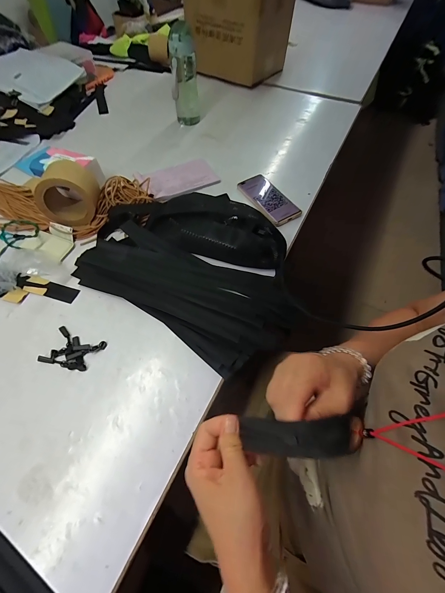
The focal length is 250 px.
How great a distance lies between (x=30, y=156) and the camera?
0.662 m

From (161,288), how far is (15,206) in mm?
416

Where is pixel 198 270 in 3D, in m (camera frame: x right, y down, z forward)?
(-0.047, -0.051, 0.487)

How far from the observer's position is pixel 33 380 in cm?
38.6

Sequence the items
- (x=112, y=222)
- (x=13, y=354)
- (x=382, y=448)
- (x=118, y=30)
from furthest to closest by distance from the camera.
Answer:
1. (x=118, y=30)
2. (x=112, y=222)
3. (x=13, y=354)
4. (x=382, y=448)

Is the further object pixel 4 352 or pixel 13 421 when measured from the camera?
pixel 4 352

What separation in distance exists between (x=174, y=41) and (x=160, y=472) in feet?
2.925

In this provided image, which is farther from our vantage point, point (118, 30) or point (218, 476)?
point (118, 30)

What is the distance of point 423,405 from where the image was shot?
211 mm

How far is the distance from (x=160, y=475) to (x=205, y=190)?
0.577 metres

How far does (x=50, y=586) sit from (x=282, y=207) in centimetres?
68.5

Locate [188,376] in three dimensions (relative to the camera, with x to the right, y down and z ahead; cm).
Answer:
(-5.4, 12.7, 39.4)

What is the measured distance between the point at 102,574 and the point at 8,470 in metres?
0.175

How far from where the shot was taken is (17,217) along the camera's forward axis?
555 mm

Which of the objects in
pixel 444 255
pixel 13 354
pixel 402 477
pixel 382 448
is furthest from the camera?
pixel 444 255

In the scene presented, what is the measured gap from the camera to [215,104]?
102.1 cm

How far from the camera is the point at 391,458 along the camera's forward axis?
0.679ft

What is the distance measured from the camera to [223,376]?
39.3 cm

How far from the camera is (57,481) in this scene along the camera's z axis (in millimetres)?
324

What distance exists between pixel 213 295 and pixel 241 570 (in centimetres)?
33.9

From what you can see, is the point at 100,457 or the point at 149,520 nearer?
the point at 149,520

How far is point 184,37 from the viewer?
0.610 m

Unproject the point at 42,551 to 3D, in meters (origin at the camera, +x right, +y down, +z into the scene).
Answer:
(-0.208, 0.295, 0.289)
